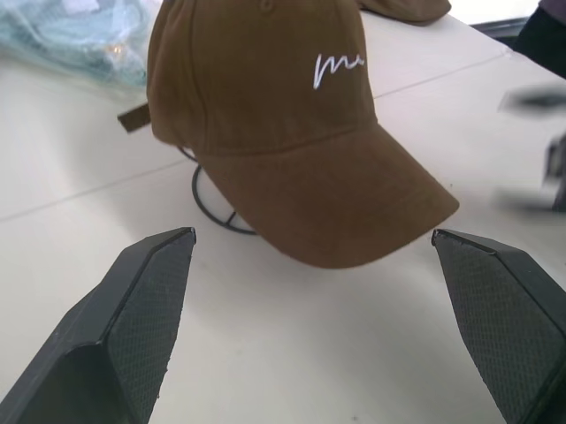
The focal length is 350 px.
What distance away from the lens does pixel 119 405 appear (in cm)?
6.3

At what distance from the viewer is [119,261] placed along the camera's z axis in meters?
0.074

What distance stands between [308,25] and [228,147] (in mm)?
87

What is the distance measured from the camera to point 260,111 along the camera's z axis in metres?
0.214

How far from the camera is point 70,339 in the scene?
0.185 ft

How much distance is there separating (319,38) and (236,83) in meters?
0.057

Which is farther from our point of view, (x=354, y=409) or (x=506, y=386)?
(x=354, y=409)

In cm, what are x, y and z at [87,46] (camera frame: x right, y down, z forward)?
(-22.0, -18.9, 38.6)

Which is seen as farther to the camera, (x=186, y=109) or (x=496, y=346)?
(x=186, y=109)

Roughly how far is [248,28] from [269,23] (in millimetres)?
12

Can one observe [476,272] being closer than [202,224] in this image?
Yes

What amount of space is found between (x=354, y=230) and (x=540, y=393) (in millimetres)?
154

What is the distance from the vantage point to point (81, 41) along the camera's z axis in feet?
1.275

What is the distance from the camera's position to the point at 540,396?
63mm

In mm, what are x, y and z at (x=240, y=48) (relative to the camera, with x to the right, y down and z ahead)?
(-23, -91, 190)

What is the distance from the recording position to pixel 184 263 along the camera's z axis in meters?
0.096

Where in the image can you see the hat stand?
[211,200]

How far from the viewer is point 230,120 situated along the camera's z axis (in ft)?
0.710
